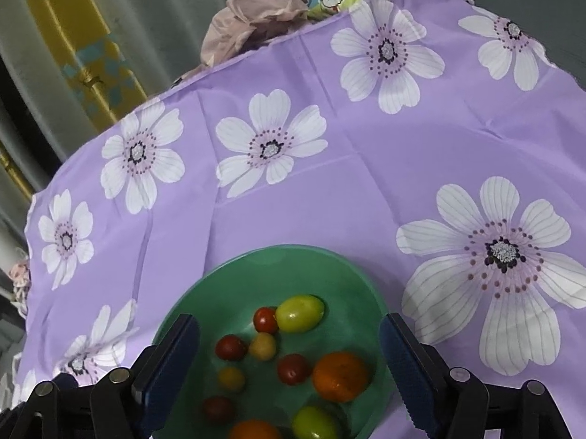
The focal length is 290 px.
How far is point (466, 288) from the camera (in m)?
0.23
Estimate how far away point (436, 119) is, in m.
0.45
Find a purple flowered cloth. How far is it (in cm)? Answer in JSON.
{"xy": [406, 134], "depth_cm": 45.1}
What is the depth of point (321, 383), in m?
0.20
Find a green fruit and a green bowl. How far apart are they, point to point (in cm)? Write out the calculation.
Green fruit: at (299, 312), depth ≈ 25.5 cm
Green bowl: at (223, 300), depth ≈ 27.3 cm
Gap in the image plane ≈ 7.4 cm
Depth gap = 27.3 - 25.5 = 1.8 cm
Total distance = √(gap in the image plane² + depth gap²) = √(7.4² + 1.8²) = 7.6 cm
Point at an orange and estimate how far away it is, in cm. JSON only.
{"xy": [341, 374], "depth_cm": 19.2}
